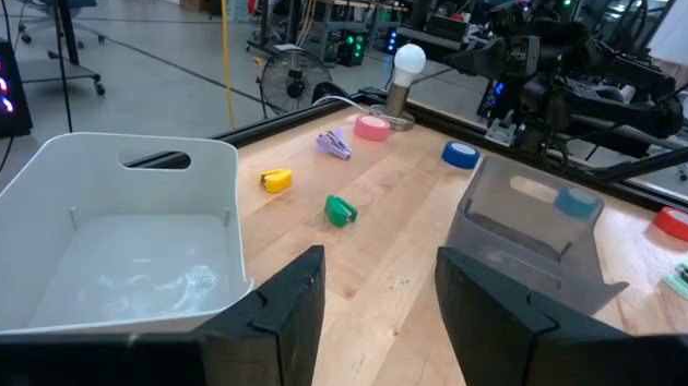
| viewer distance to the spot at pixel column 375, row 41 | 5.70 meters |
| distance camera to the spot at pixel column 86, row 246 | 0.29 meters |
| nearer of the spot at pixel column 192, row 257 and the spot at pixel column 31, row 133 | The spot at pixel column 192, row 257 |
